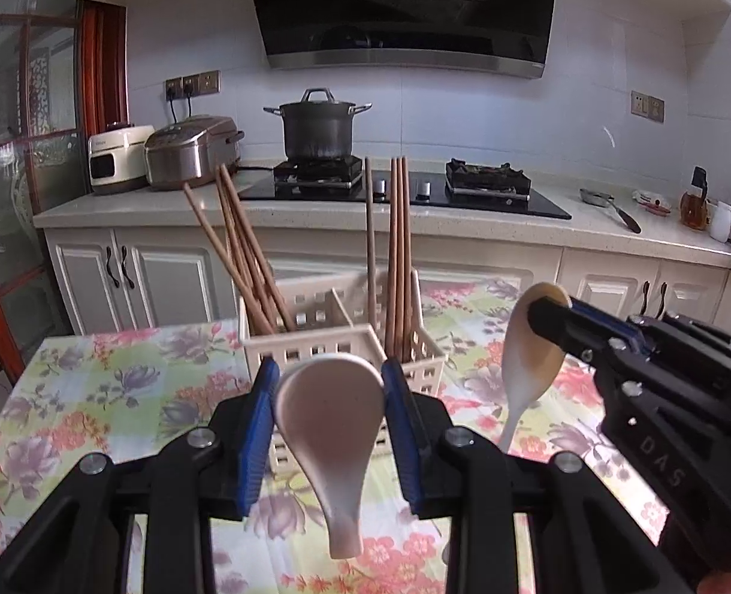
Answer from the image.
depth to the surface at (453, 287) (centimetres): 63.6
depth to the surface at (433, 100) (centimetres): 110.7
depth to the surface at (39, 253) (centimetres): 102.1
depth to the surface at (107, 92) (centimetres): 111.8
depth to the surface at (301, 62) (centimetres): 101.1
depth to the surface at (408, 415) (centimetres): 9.4
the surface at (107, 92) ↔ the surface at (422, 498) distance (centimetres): 177.9
